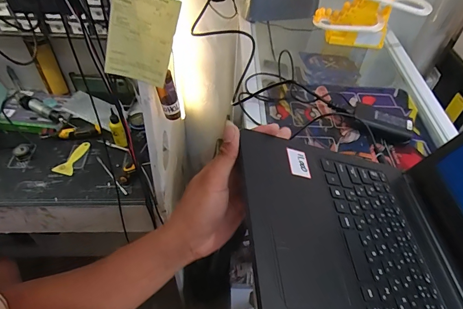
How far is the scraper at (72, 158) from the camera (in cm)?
88.6
